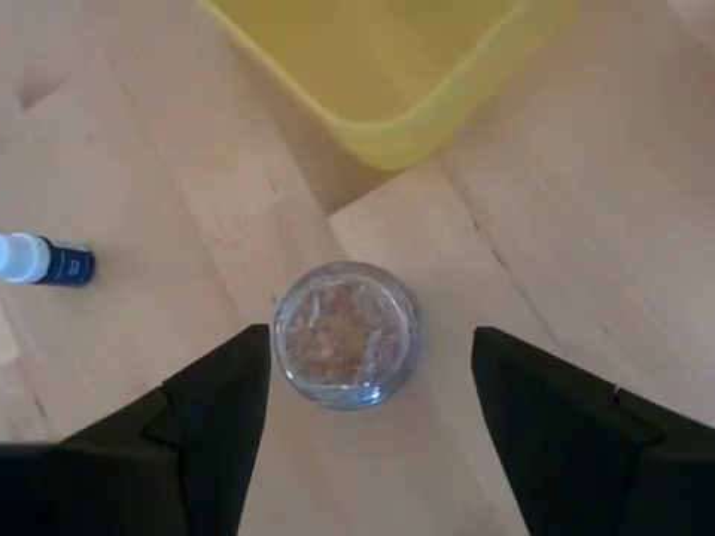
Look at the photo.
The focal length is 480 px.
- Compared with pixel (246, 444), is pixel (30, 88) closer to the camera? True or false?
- false
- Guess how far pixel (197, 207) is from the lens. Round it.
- 19 cm or so.
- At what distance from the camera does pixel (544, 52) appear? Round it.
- It's roughly 18 cm from the lens.
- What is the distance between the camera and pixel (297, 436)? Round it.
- Estimated at 18 cm.
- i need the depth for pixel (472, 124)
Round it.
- Depth: 18 cm.
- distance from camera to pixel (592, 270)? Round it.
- Pixel (592, 270) sits about 17 cm away.
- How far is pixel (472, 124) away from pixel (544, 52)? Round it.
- It's about 4 cm.
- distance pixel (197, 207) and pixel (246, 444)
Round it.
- Best guess: 13 cm.
